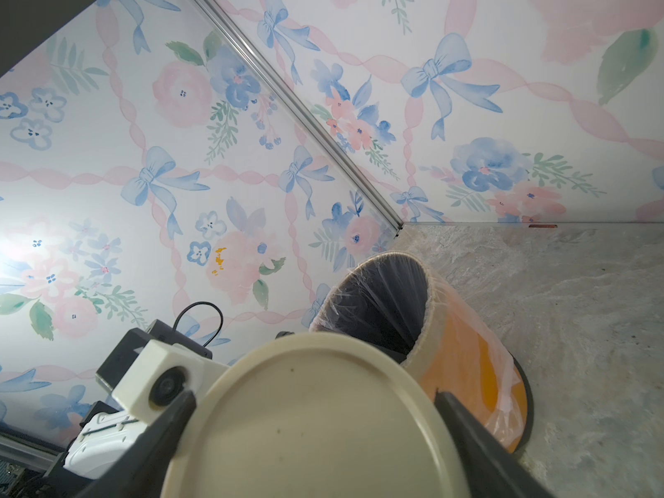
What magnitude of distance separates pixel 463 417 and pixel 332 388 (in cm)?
3.8

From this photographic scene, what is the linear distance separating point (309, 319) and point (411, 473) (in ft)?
2.729

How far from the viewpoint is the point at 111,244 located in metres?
0.625

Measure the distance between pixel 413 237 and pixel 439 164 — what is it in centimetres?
25.4

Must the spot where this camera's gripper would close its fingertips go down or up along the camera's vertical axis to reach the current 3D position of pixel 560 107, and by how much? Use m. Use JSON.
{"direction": "up", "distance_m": 0.250}

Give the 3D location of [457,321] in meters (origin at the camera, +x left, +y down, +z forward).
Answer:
(-0.148, 0.080, 0.336)

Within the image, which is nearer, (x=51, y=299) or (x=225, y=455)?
(x=225, y=455)

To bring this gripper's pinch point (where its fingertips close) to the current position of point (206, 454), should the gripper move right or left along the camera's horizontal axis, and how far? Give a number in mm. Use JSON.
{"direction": "left", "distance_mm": 34}

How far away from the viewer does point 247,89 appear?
760 mm

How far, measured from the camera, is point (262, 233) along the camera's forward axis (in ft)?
2.626

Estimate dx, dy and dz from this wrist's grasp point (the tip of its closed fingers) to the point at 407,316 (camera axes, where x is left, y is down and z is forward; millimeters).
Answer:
(-135, 61, 403)

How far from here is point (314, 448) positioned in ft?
0.264

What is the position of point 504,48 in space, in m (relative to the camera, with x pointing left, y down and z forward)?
(-0.253, -0.274, 0.417)

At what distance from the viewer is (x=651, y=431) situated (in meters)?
0.337

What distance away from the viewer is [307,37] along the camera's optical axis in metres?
0.615

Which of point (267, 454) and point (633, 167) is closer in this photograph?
point (267, 454)

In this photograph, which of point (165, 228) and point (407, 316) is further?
point (165, 228)

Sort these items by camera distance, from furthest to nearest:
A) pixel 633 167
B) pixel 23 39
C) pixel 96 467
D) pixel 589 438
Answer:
pixel 23 39 → pixel 633 167 → pixel 589 438 → pixel 96 467

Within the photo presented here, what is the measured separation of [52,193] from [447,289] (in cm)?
77.9

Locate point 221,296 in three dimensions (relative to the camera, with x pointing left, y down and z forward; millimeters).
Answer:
(305, 122, 755)

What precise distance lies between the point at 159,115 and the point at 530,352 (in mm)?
895

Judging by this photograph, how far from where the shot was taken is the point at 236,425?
83 millimetres

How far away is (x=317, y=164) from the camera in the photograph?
0.872 meters

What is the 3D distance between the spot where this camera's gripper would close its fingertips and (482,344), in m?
0.326

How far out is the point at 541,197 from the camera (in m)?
0.572

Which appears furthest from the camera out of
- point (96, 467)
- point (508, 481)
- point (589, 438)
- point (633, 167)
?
point (633, 167)

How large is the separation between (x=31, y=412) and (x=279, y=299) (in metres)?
0.602
